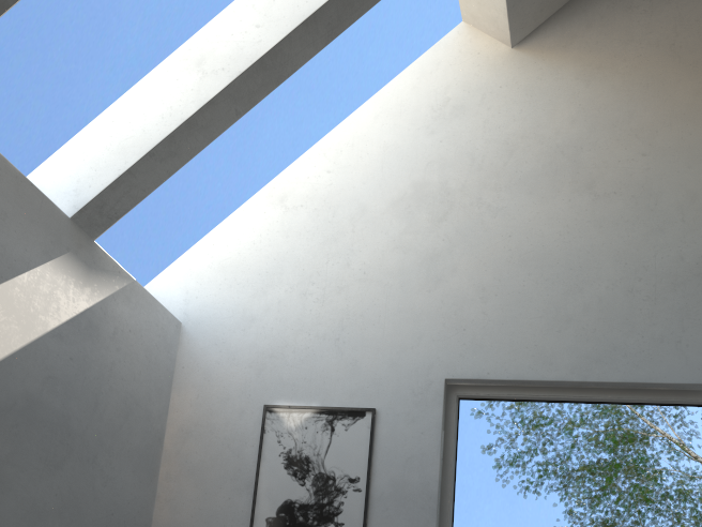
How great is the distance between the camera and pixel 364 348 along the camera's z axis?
12.6 feet

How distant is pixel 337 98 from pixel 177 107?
9.17 m

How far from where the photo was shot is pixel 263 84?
3410 mm

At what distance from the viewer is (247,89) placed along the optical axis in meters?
3.37

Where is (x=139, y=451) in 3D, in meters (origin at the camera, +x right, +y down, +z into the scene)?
(-0.85, 0.75, 3.65)

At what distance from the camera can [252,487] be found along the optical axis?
3702 millimetres

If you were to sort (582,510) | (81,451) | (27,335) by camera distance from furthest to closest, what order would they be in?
(582,510)
(81,451)
(27,335)

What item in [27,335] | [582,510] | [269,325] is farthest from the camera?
[269,325]

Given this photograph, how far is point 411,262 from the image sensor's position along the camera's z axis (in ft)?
13.0

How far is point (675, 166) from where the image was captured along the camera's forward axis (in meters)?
3.88

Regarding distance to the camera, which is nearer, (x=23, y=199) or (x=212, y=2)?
(x=23, y=199)

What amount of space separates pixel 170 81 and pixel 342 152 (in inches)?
43.3

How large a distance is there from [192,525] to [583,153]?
2.21m

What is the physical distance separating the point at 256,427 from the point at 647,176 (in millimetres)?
1863

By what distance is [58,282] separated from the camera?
3.12 meters

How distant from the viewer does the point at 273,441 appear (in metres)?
3.76

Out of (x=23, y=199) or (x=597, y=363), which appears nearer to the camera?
(x=23, y=199)

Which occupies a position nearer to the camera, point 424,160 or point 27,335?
point 27,335

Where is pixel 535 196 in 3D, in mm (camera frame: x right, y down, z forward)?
(751, -264, 3968)

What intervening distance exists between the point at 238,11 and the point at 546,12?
151 cm

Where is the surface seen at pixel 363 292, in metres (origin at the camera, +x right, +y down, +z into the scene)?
(0.05, 0.13, 3.96)

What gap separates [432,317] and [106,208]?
1374 millimetres

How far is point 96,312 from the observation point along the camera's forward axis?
11.1 feet
